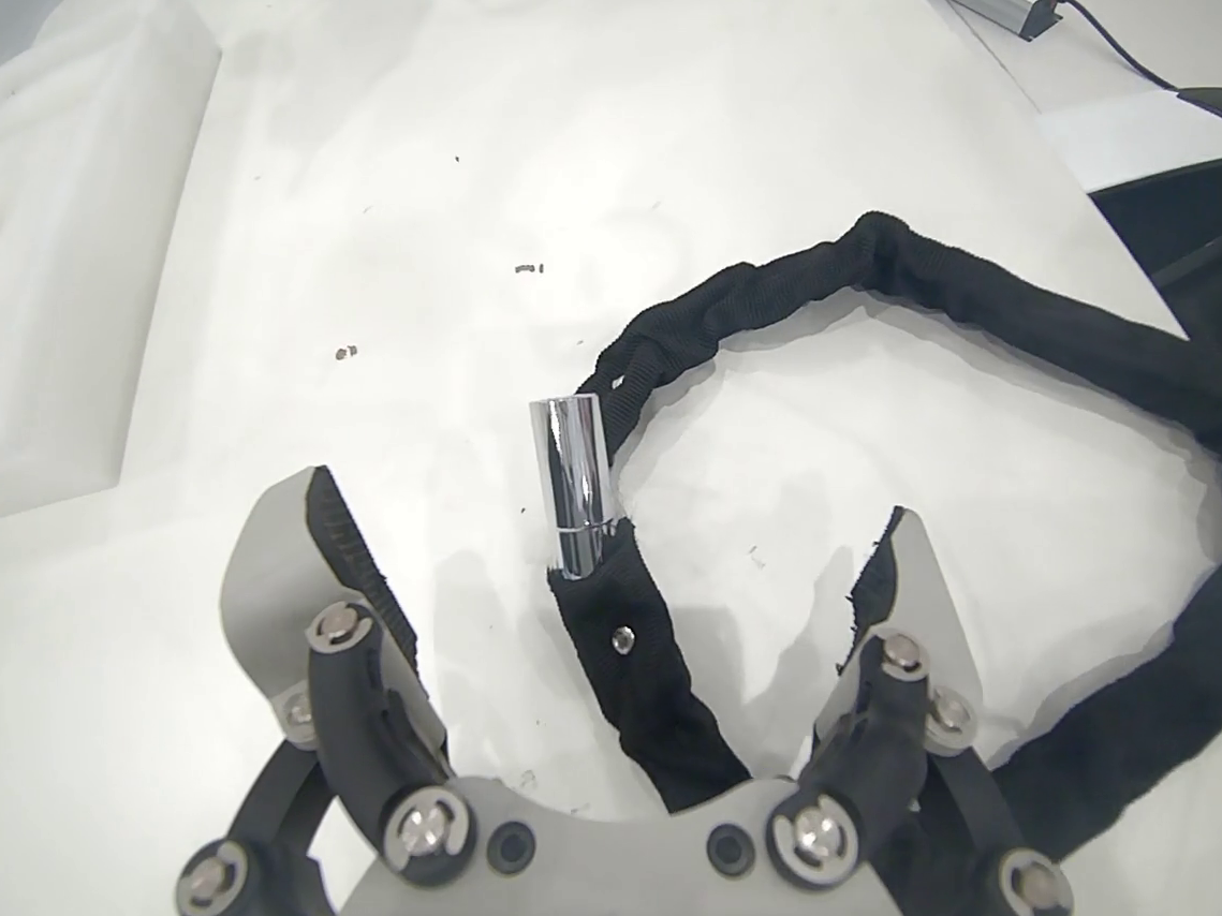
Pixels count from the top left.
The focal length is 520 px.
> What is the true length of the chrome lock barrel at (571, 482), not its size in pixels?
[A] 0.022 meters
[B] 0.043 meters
[B] 0.043 meters
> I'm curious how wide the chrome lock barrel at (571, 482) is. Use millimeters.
17 millimeters
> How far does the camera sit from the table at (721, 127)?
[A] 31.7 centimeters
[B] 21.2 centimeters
[B] 21.2 centimeters
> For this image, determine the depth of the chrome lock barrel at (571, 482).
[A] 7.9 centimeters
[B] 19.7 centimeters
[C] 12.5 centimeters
[C] 12.5 centimeters
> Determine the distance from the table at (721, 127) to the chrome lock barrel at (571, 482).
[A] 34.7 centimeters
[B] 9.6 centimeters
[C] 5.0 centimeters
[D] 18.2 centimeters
[D] 18.2 centimeters
